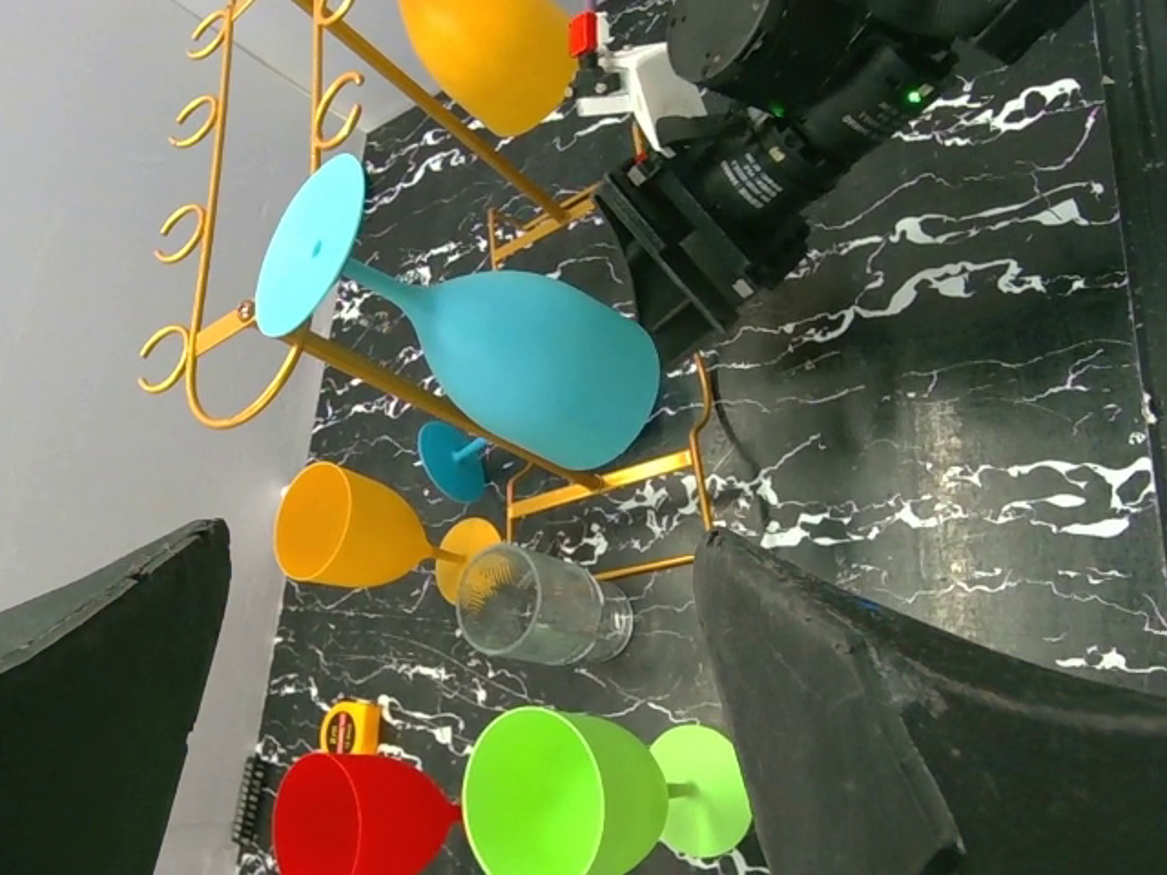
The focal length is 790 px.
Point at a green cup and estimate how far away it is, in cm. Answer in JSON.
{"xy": [562, 775], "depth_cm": 41.9}
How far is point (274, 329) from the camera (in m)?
0.299
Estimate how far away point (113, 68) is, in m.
0.761
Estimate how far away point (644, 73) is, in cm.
40.2
